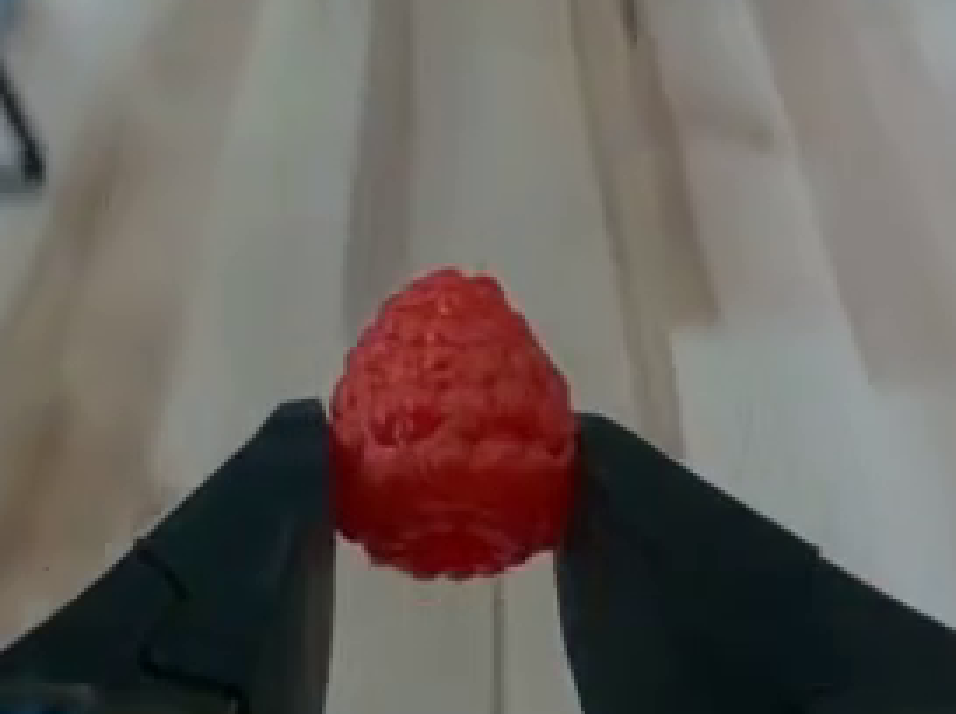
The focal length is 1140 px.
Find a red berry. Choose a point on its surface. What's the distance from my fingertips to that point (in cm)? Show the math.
Where the fingertips would meet: pixel (444, 457), depth ≈ 11.0 cm
Red berry: pixel (449, 404), depth ≈ 9.0 cm
Forward = object depth − fingertip depth = 9.0 − 11.0 = -2.0 cm
Right of the fingertips ≈ -0.1 cm
Down from the fingertips ≈ -0.7 cm
Straight-line distance = √(forward² + right² + down²) = √((-2.0)² + (-0.1)² + (-0.7)²) = 2.1 cm
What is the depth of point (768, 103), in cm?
34.4
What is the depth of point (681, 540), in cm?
7.7
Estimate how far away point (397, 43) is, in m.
0.400
